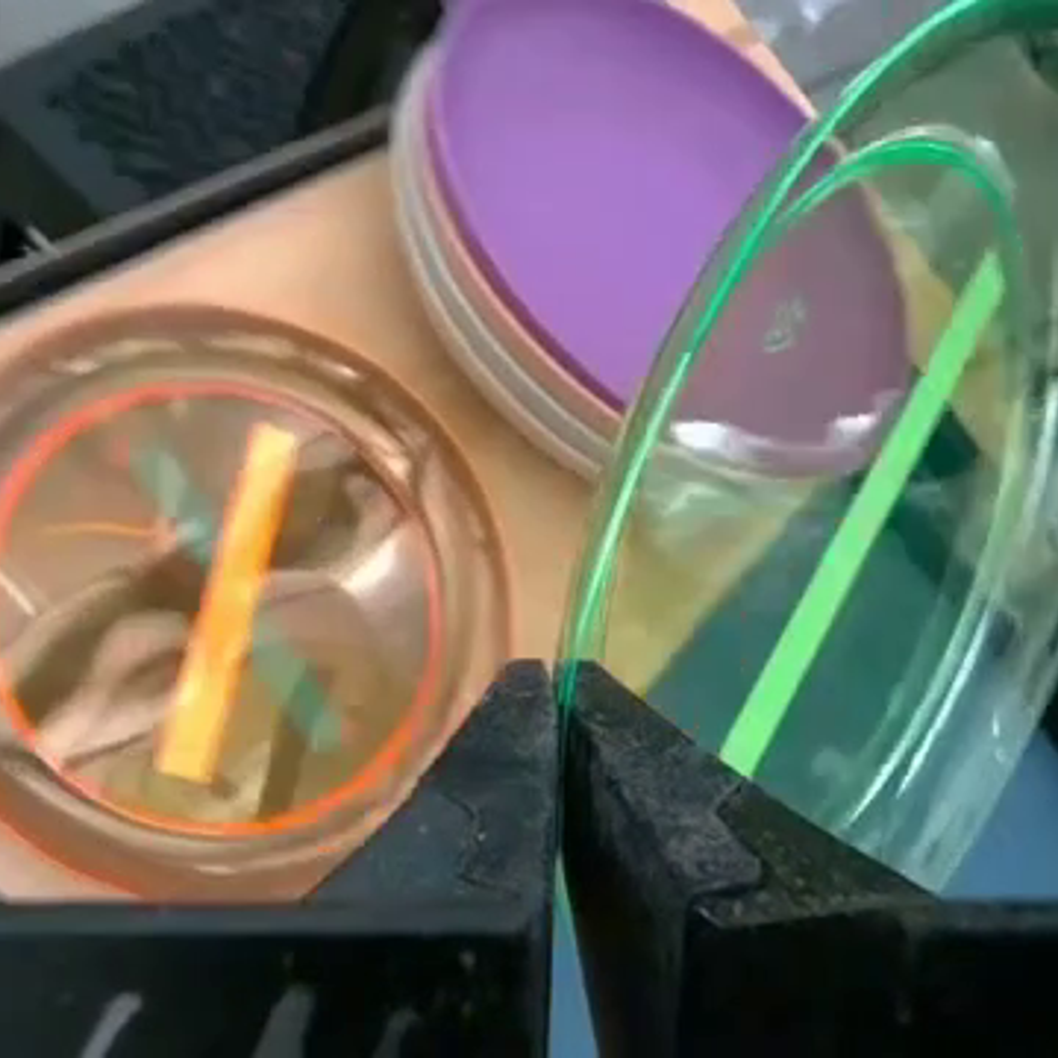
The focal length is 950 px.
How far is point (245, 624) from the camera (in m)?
0.247
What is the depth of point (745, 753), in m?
0.142
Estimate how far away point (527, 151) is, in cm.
29.4
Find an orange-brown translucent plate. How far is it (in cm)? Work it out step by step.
Location: (210, 601)
Opposite edges: (9, 827), (368, 361)
Size in the image = √((368 - 9)² + (827 - 361)²) = 588 px
True size ≈ 15.1 cm
Depth = focal length · true size / size in the image = 950 · 15.1 / 588 = 24.4 cm
